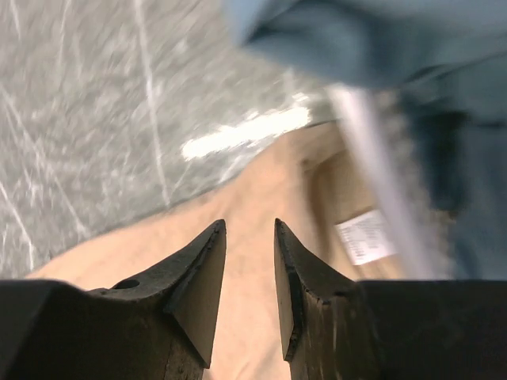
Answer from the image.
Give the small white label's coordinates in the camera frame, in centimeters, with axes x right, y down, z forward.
7.0, 3.2, 20.9
